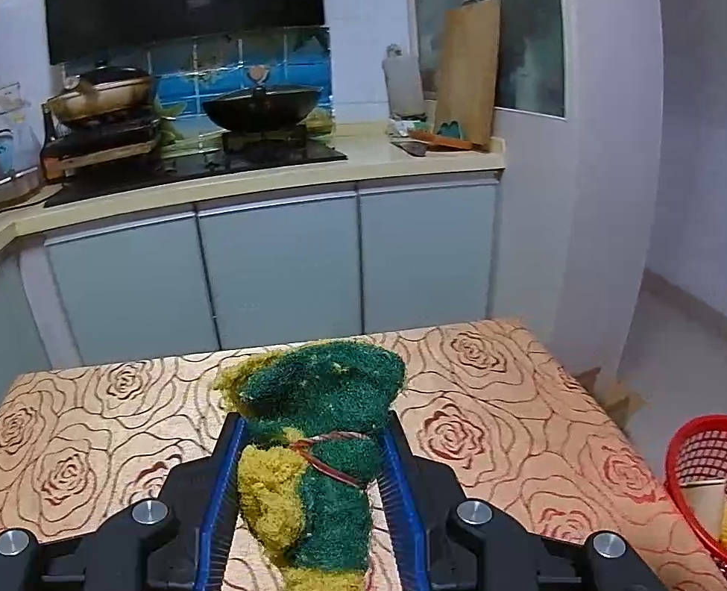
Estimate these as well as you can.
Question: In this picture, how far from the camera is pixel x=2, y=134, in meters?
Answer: It's about 1.05 meters away.

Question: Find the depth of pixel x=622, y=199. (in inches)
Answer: Maybe 37 inches.

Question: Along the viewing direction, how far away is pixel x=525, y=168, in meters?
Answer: The camera is 1.02 meters from pixel x=525, y=168.

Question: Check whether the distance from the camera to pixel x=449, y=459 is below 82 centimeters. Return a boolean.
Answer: true

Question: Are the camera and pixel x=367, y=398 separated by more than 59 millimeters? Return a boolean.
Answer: true

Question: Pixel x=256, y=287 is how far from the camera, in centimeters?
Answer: 105 centimeters from the camera.

